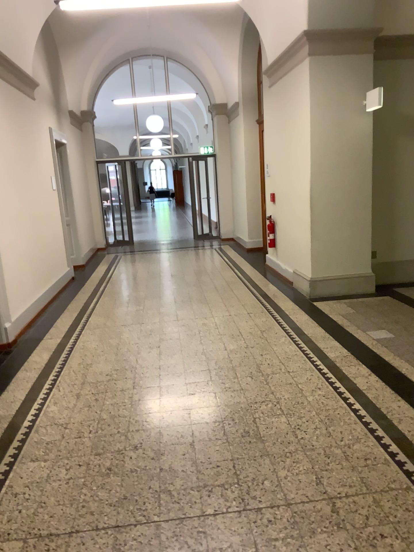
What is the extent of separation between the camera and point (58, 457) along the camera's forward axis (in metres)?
2.62

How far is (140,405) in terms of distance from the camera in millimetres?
3168

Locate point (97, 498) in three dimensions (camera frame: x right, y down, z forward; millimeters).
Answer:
(-548, 1107, 2260)

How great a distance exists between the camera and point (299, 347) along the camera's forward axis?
13.3 ft

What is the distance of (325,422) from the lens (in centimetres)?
280

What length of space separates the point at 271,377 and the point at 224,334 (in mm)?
1074

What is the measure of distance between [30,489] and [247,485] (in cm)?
112

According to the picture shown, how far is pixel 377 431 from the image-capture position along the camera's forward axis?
8.72 feet

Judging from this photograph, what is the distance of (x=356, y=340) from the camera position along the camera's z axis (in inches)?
162

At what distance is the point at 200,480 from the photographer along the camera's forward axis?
92.3 inches

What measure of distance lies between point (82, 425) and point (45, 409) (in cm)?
41

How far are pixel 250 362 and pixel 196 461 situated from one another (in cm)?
138

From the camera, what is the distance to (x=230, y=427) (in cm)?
282

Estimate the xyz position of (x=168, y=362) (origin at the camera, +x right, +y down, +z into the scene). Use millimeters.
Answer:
(-338, 750, 3898)

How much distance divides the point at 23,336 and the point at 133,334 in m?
1.28

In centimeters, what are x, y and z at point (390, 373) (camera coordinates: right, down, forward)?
(137, 74, 342)

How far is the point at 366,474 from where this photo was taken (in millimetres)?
2307
